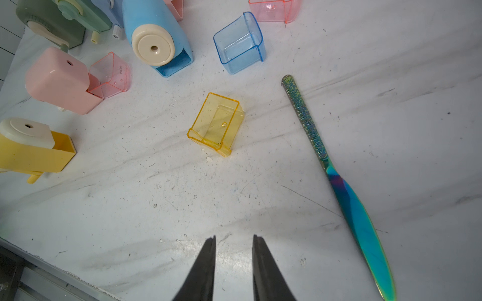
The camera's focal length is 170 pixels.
The fingertips will meet the yellow sharpener located at x=213, y=132 after a gripper-frame move of 3.0 cm left, 0.7 cm up and 15.0 cm forward.
